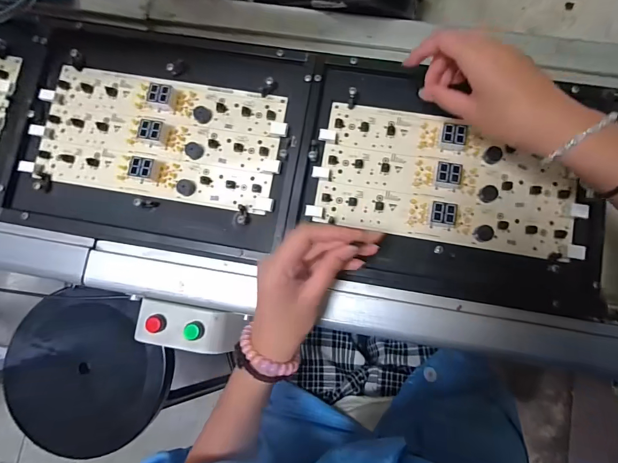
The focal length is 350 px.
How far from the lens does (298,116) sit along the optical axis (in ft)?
1.236

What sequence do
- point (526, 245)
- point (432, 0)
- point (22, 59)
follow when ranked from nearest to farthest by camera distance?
point (526, 245) → point (22, 59) → point (432, 0)

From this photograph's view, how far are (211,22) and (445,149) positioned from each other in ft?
0.965

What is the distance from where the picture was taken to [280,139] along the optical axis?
0.379 m

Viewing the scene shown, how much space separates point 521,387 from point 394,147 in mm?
917

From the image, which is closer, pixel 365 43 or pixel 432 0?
pixel 365 43

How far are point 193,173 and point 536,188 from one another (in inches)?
13.96

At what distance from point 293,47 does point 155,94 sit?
0.155 metres

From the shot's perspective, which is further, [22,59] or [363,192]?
[22,59]

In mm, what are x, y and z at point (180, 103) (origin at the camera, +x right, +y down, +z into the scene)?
(-139, -139, 392)

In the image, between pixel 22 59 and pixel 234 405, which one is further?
pixel 22 59

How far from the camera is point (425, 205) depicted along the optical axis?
0.354 metres

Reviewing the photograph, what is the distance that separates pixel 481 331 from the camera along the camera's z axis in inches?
14.65

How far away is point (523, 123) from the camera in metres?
0.259

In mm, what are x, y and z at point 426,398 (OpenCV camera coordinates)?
(156, 219, 454)

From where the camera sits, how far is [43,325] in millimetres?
705

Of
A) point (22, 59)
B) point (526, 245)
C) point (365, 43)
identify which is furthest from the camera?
point (22, 59)

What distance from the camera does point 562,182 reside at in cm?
34.0

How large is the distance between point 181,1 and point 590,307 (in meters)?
0.537

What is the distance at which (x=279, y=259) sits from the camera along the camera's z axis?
27.6 centimetres

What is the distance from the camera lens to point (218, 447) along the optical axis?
0.363m

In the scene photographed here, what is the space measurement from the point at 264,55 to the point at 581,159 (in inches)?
12.54

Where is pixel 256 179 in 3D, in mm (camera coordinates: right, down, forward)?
(-54, -55, 376)
